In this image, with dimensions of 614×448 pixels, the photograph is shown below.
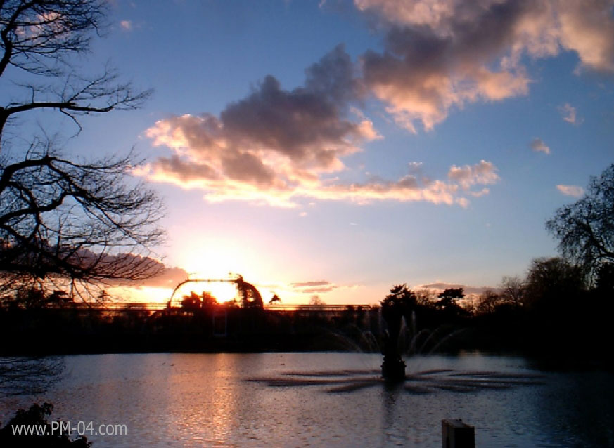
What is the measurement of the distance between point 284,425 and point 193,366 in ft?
76.9

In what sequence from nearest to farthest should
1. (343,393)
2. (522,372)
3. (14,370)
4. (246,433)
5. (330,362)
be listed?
(14,370), (246,433), (343,393), (522,372), (330,362)

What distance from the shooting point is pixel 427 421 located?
583 inches

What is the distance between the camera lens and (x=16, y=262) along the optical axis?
26.3ft

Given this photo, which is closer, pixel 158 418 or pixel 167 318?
pixel 158 418

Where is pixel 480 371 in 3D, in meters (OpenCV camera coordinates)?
(8.81, 7.51, 28.98)

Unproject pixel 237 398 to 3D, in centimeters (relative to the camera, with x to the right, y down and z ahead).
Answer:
(-245, 614, 2006)

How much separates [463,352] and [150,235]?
46972mm

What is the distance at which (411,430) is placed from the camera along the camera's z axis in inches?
540

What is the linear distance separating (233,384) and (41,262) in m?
17.9

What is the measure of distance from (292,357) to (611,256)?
24541 mm

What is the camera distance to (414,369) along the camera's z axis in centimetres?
3162

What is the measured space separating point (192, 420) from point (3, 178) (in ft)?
31.8

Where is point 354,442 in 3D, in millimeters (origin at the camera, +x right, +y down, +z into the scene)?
(1041, 4841, 12625)

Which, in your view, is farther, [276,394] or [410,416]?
[276,394]

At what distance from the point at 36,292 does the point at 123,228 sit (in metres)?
1.55

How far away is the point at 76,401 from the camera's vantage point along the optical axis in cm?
1981

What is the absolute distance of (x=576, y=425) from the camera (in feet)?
47.3

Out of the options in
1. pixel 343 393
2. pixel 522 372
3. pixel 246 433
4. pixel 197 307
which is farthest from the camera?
pixel 197 307

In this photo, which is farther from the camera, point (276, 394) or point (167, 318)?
point (167, 318)

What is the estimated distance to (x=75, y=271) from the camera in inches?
324

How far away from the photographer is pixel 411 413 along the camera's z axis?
16.2m

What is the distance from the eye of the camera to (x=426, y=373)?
28.3 m
